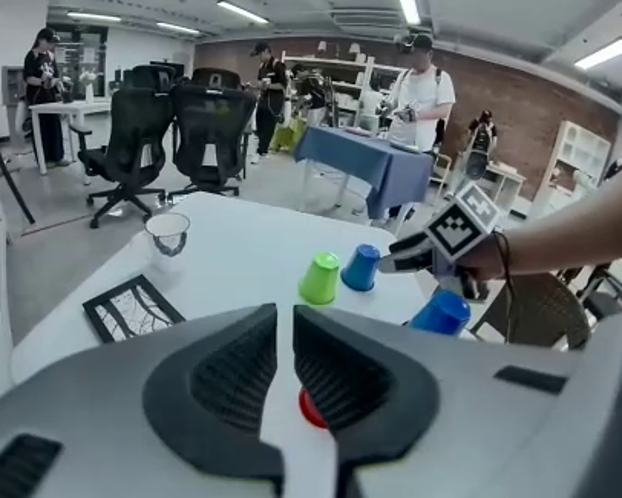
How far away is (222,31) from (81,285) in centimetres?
675.5

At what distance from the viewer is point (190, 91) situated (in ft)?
3.252

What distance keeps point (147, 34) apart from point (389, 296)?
24.146 feet

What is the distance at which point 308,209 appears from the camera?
87.86 inches

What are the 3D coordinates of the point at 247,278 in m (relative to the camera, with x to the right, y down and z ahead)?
(-0.119, 0.058, 0.436)

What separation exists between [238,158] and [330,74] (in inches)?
147.00

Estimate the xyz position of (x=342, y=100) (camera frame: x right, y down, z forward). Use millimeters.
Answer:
(667, -2765, 3785)

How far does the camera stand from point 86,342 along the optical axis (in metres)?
0.237

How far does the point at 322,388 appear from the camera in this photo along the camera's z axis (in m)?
0.100

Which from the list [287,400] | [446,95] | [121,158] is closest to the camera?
[287,400]

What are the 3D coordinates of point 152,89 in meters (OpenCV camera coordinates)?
(-0.855, -0.826, 0.871)

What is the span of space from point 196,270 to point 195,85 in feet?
3.909

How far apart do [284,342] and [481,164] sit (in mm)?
4085

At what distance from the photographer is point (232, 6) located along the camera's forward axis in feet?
8.019

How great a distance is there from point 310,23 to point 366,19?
138.9 cm

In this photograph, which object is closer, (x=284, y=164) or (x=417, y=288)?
(x=417, y=288)

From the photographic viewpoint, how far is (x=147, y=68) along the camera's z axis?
78.8cm

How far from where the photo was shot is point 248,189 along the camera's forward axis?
2.314m

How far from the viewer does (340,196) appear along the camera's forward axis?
2408mm

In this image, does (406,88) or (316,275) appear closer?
(316,275)

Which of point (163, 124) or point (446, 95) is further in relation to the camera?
point (446, 95)

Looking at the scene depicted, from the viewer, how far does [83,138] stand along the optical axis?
93.3cm

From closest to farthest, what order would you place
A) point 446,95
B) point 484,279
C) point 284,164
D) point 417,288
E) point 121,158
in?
point 484,279 → point 417,288 → point 121,158 → point 446,95 → point 284,164
